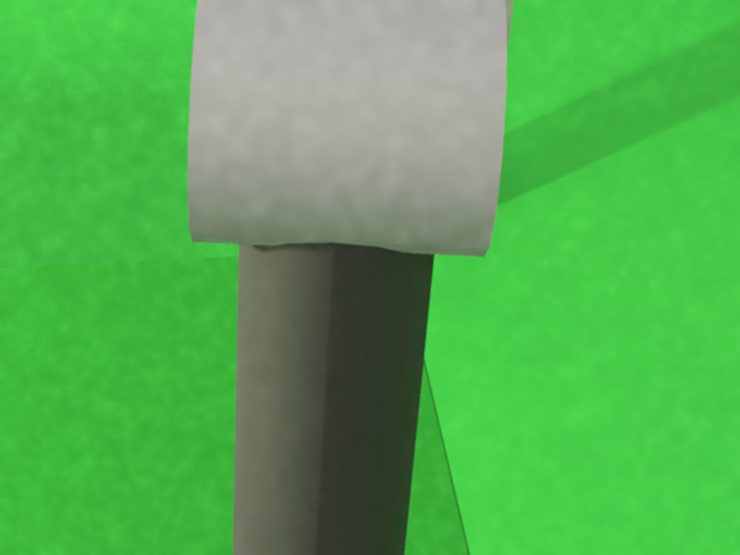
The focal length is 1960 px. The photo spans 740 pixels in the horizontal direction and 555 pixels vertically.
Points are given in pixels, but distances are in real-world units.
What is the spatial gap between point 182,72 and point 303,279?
1994 mm

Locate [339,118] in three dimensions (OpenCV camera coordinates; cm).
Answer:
(-1.0, -5.4, 67.1)

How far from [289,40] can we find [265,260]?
9.4cm

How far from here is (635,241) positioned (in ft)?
8.119

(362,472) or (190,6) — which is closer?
(362,472)

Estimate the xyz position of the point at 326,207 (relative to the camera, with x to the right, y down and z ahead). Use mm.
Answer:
(-15, -24, 686)

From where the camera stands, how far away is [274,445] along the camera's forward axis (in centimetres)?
78.2

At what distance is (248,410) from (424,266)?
0.328 ft

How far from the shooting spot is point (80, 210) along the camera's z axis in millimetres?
2458

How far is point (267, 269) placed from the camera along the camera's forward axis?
0.732 metres

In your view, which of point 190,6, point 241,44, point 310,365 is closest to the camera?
point 241,44

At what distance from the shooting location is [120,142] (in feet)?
8.407

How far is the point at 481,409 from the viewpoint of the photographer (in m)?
2.241

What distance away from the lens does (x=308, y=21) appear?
2.223 ft

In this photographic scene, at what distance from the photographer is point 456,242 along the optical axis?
0.701 meters

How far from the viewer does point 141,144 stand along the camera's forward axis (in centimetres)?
256.2

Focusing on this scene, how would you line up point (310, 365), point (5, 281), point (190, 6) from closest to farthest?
point (310, 365) < point (5, 281) < point (190, 6)

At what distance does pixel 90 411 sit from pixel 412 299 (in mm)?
588

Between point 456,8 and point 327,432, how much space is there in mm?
181

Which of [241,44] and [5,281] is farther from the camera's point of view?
[5,281]

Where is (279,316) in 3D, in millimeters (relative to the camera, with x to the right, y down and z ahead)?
(-34, 15, 740)

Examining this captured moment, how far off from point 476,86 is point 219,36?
3.55 inches

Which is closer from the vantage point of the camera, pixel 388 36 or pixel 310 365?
pixel 388 36
